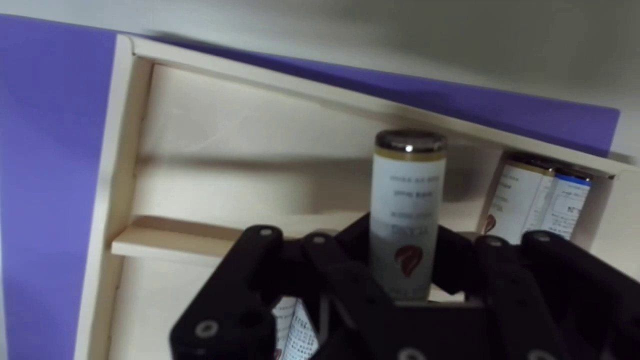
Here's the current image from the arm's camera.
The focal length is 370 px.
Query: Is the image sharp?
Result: No, it looks soft and slightly blurry, so small print is hard to read.
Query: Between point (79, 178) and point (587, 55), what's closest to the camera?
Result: point (79, 178)
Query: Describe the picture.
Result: A black gripper holds a white-labelled cylinder with a dark top over a pale wooden divided tray containing similar cylinders, with a purple sheet beneath the tray.
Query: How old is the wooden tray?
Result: The photo can't show how old the tray is.
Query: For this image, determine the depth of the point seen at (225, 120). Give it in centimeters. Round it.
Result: 18 centimetres
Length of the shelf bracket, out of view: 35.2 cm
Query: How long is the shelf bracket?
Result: 35.2 cm
